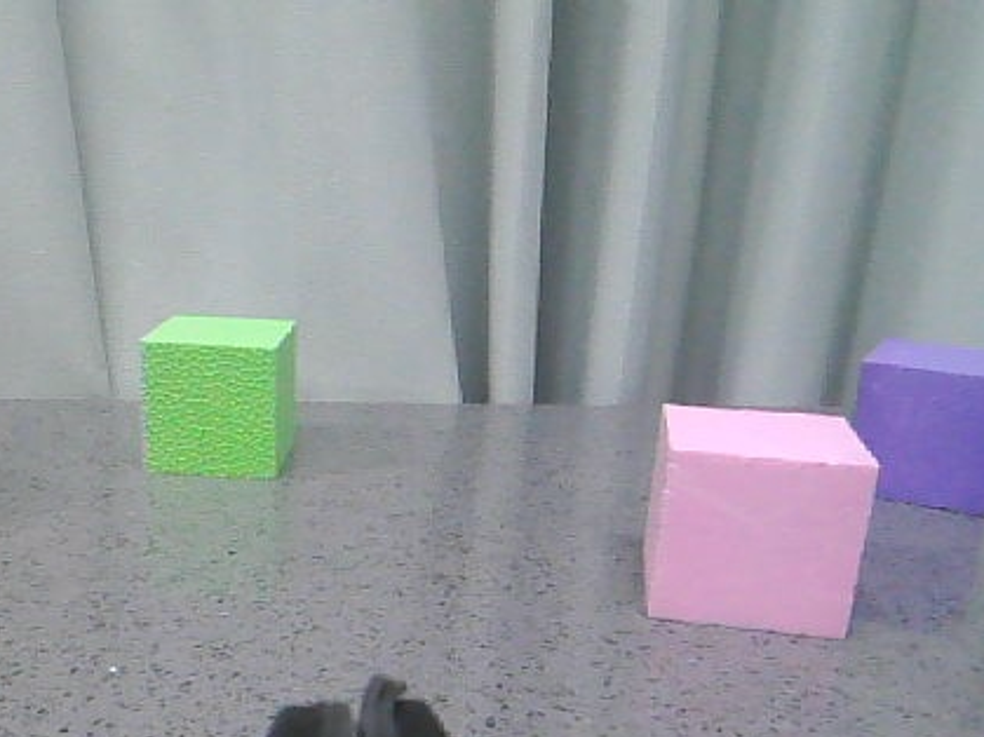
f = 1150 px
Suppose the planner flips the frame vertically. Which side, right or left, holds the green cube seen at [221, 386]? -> Left.
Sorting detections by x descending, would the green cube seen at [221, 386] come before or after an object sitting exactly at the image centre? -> After.
